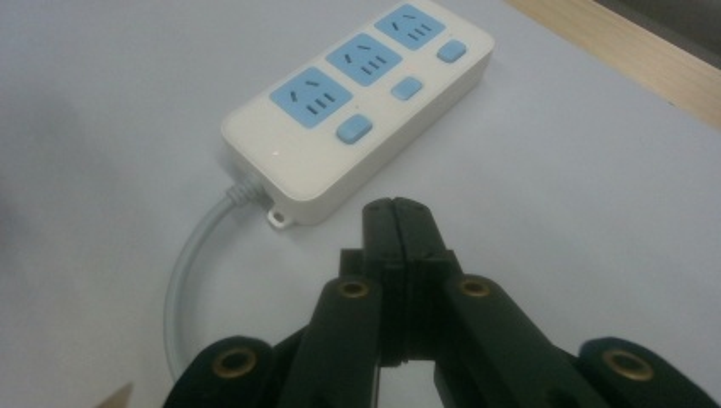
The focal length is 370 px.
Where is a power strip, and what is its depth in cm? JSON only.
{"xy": [323, 128], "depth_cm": 19.3}
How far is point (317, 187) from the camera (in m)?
0.177
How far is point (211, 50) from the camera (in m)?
0.259
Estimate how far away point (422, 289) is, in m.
0.082
